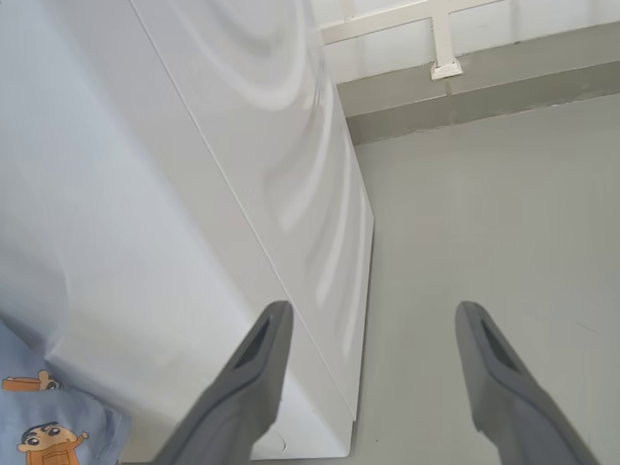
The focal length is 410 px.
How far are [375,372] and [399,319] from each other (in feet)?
0.263

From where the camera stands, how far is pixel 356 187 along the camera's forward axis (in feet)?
1.924

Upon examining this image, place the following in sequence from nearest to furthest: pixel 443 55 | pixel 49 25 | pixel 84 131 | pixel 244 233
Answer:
pixel 49 25, pixel 84 131, pixel 244 233, pixel 443 55

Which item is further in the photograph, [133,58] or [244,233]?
[244,233]

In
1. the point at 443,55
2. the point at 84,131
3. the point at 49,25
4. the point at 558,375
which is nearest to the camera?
the point at 49,25

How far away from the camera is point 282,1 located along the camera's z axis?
0.393 m

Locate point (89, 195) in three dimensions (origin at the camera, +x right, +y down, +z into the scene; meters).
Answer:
(-0.109, -0.018, 0.218)

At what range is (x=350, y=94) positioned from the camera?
3.119 ft

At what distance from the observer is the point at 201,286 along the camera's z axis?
9.84 inches

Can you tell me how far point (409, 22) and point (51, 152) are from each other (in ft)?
2.717

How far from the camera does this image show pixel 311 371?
1.102ft

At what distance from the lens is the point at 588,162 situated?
0.611 meters

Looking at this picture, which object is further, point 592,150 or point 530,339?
point 592,150

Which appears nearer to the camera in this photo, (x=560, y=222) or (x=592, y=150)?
(x=560, y=222)

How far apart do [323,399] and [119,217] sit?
228 mm

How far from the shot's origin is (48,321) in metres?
0.323

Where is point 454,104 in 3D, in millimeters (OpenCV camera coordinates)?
(295, -260, 808)

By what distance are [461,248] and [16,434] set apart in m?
0.527

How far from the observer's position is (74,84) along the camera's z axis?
17.8 cm

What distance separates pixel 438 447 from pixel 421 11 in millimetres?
773

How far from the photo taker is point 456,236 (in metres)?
0.600

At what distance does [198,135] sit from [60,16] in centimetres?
8.3

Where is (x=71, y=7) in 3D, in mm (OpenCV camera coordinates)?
(-92, -88, 170)
